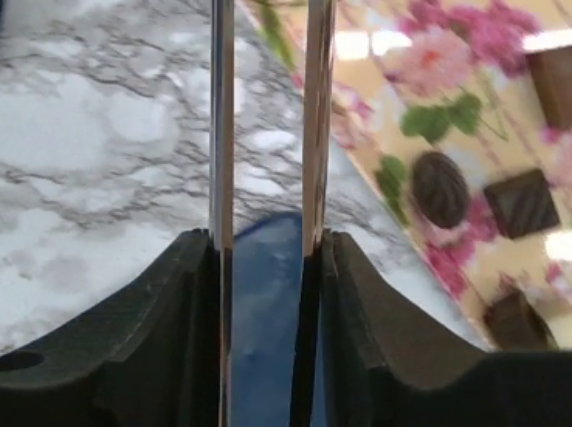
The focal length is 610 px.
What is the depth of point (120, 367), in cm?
6.8
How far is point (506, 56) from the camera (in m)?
0.270
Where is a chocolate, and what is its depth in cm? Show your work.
Position in the image: (439, 191)
Edges: (421, 155), (457, 225)
Apparent span = sqrt((457 - 421)^2 + (225 - 155)^2) = 79 px
Real span ≈ 3.5 cm
Depth = focal length * real span / apparent span = 610 * 3.5 / 79 = 27.0 cm
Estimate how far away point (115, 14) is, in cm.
29.4
